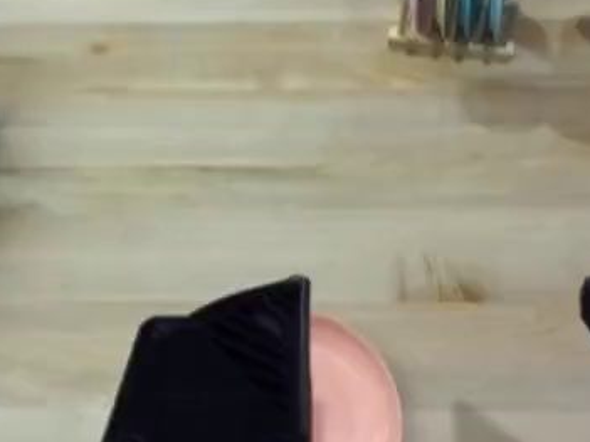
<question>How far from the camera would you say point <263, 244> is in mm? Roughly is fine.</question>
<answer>549 mm</answer>
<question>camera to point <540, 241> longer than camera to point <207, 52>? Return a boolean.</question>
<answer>false</answer>
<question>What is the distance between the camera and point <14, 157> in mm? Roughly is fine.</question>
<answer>607 mm</answer>
